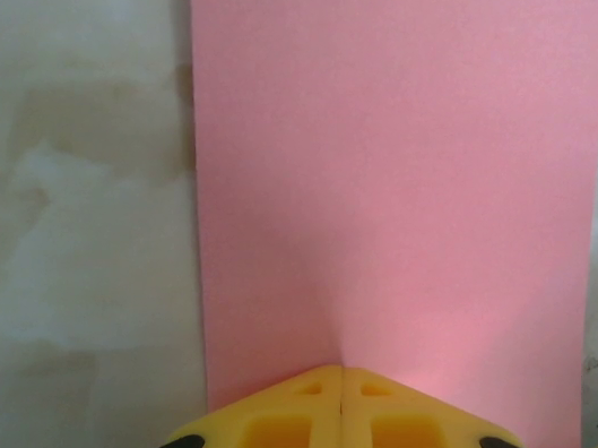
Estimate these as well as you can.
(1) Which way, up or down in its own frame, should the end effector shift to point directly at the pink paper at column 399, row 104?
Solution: It's up.
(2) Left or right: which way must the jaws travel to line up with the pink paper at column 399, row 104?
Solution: The answer is right.
